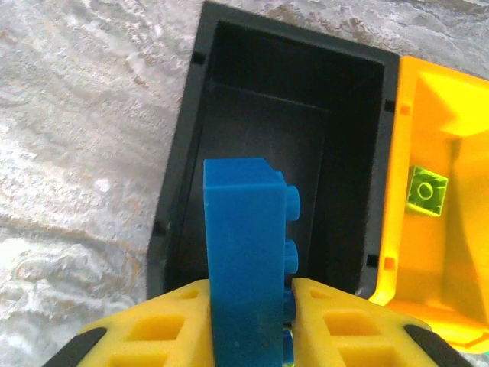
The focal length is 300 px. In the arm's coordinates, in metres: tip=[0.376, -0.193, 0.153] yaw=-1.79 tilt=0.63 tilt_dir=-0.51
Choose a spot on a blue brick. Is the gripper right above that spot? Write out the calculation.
Blue brick: at (244, 229)
Spot straight below the gripper: (252, 296)
Error right in the image ≈ -0.007 m
Error up in the image ≈ 0.021 m
Image right, in the arm's axes = (cos(yaw), sin(yaw)) = (cos(-1.79), sin(-1.79)) = (-0.217, -0.976)
Image up, in the arm's axes = (-sin(yaw), cos(yaw)) = (0.976, -0.217)
Move = error right × image right + error up × image up = -0.007 × (-0.217, -0.976) + 0.021 × (0.976, -0.217) = (0.022, 0.002) m
New position = tip + move = (0.376, -0.193) + (0.022, 0.002) = (0.398, -0.191) m
Length of the move = √(0.022² + 0.002²) = 0.022 m
Lined up (within 0.02 m)? 0.022 ≥ 0.02, so no
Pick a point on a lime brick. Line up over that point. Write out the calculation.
Lime brick: at (426, 193)
Spot straight below the gripper: (252, 296)
Error right in the image ≈ 0.163 m
Error up in the image ≈ 0.049 m
Image right, in the arm's axes = (cos(yaw), sin(yaw)) = (cos(-1.79), sin(-1.79)) = (-0.217, -0.976)
Image up, in the arm's axes = (-sin(yaw), cos(yaw)) = (0.976, -0.217)
Move = error right × image right + error up × image up = 0.163 × (-0.217, -0.976) + 0.049 × (0.976, -0.217) = (0.012, -0.170) m
New position = tip + move = (0.376, -0.193) + (0.012, -0.170) = (0.388, -0.363) m
Length of the move = √(0.012² + (-0.170)²) = 0.170 m
Lined up already (within 0.02 m)? 0.170 ≥ 0.02, so no
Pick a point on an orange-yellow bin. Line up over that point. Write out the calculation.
Orange-yellow bin: at (397, 153)
Spot straight below the gripper: (252, 296)
Error right in the image ≈ 0.096 m
Error up in the image ≈ 0.063 m
Image right, in the arm's axes = (cos(yaw), sin(yaw)) = (cos(-1.79), sin(-1.79)) = (-0.217, -0.976)
Image up, in the arm's axes = (-sin(yaw), cos(yaw)) = (0.976, -0.217)
Move = error right × image right + error up × image up = 0.096 × (-0.217, -0.976) + 0.063 × (0.976, -0.217) = (0.041, -0.107) m
New position = tip + move = (0.376, -0.193) + (0.041, -0.107) = (0.417, -0.300) m
Length of the move = √(0.041² + (-0.107)²) = 0.115 m
Lined up already (within 0.02 m)? 0.115 ≥ 0.02, so no
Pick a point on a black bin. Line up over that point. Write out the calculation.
Black bin: at (183, 153)
Spot straight below the gripper: (252, 296)
Error right in the image ≈ -0.023 m
Error up in the image ≈ 0.058 m
Image right, in the arm's axes = (cos(yaw), sin(yaw)) = (cos(-1.79), sin(-1.79)) = (-0.217, -0.976)
Image up, in the arm's axes = (-sin(yaw), cos(yaw)) = (0.976, -0.217)
Move = error right × image right + error up × image up = -0.023 × (-0.217, -0.976) + 0.058 × (0.976, -0.217) = (0.062, 0.010) m
New position = tip + move = (0.376, -0.193) + (0.062, 0.010) = (0.438, -0.183) m
Length of the move = √(0.062² + 0.010²) = 0.063 m
Lined up already (within 0.02 m)? 0.063 ≥ 0.02, so no
